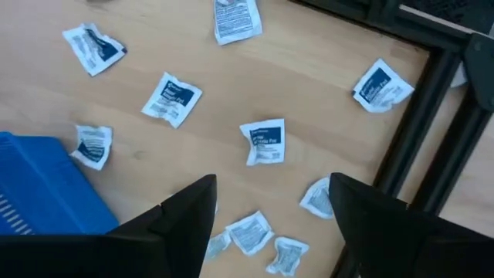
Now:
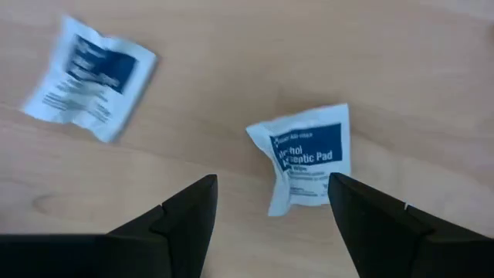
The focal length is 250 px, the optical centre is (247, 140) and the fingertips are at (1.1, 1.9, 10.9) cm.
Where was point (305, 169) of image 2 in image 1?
[264, 146]
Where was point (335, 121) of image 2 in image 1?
[278, 126]
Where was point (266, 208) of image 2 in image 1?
[245, 162]
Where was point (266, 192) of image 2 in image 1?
[246, 154]
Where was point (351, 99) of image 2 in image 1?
[285, 116]
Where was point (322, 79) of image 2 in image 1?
[273, 106]
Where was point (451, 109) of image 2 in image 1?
[329, 123]
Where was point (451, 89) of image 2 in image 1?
[328, 115]
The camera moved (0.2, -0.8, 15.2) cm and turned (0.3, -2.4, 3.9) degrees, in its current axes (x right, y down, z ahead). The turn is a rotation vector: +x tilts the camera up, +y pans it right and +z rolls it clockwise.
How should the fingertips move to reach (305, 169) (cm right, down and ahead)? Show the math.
In image 1: (264, 146)
Lens distortion: small
Without the rotation = (264, 146) rotated by (-0.3, 2.4, -3.9) degrees = (275, 146)
Disparity in x = 275 - 305 = -30 px
Pixels from centre = 275 - 247 = 28 px
Depth = (focal length × move right - pixels from centre × move ahead) / disparity = (250 × 0.2 - 28 × 15.2) / (-30) = (50 - 425.6) / (-30) = -375.6 / (-30) = 12.5 cm
Right of the camera = (x - centre x) × depth / focal length = (305 - 247) × 12.5 / 250 = 2.9 cm
Down from the camera = (y - centre y) × depth / focal length = (169 - 140) × 12.5 / 250 = 1.4 cm
Offset = (right, down, depth) - fingertips = (2.9, 1.4, 12.5) - (1.1, 1.9, 10.9) = (1.8, -0.5, 1.6) cm
If I closed now, would that point be between the fingertips? no
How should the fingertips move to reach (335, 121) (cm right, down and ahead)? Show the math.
In image 1: (278, 126)
Lens distortion: small
Without the rotation = (278, 126) rotated by (-0.3, 2.4, -3.9) degrees = (288, 125)
Disparity in x = 288 - 335 = -47 px
Pixels from centre = 288 - 247 = 41 px
Depth = (focal length × move right - pixels from centre × move ahead) / disparity = (250 × 0.2 - 41 × 15.2) / (-47) = (50 - 623.2) / (-47) = -573.2 / (-47) = 12.2 cm
Right of the camera = (x - centre x) × depth / focal length = (335 - 247) × 12.2 / 250 = 4.3 cm
Down from the camera = (y - centre y) × depth / focal length = (121 - 140) × 12.2 / 250 = -0.9 cm
Offset = (right, down, depth) - fingertips = (4.3, -0.9, 12.2) - (1.1, 1.9, 10.9) = (3.2, -2.8, 1.3) cm
If I closed now, would that point be between the fingertips? no
